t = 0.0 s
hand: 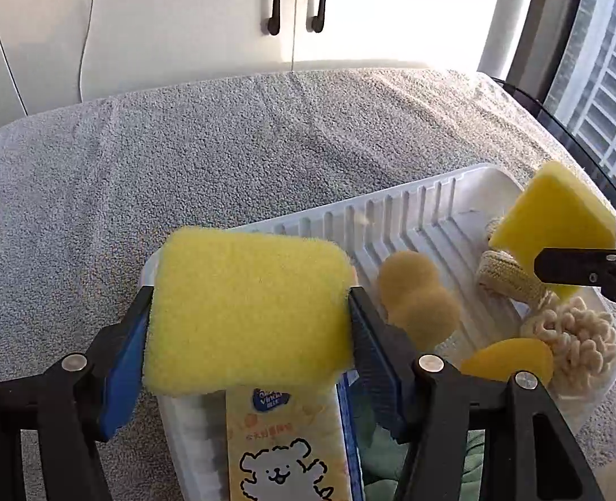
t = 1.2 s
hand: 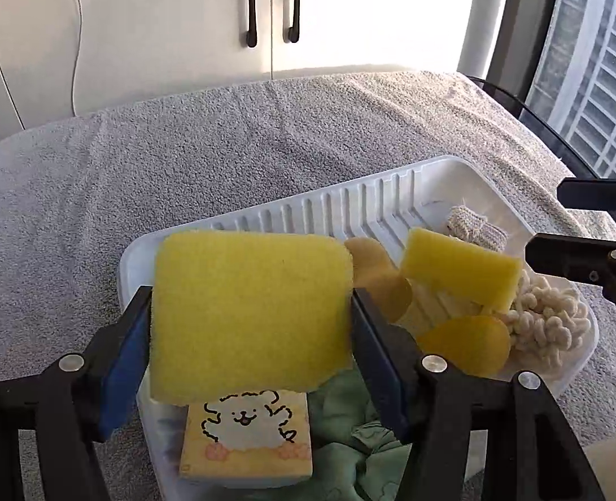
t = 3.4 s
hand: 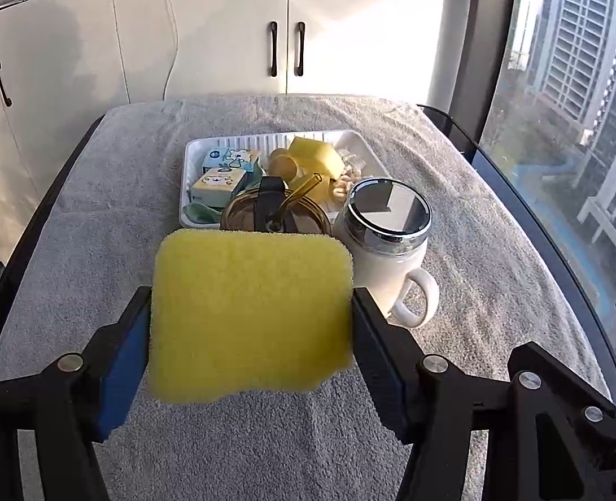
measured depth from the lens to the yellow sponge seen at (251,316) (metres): 0.103
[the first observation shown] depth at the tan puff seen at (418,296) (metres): 0.167
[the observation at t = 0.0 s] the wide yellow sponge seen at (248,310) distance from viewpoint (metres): 0.103
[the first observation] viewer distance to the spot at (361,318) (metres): 0.104
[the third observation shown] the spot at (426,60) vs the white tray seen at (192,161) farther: spot at (426,60)
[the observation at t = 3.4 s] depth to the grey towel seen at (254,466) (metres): 0.234
